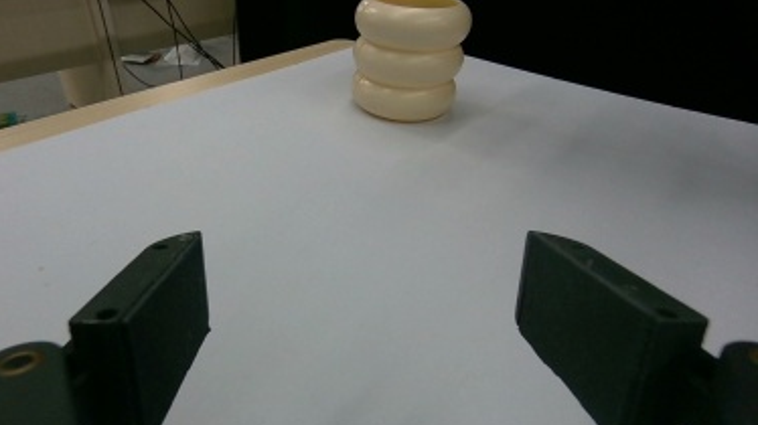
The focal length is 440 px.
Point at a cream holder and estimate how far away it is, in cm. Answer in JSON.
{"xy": [412, 23], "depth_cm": 36.2}
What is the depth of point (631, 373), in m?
0.07
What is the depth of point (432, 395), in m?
0.20
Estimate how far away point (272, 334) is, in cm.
21.6
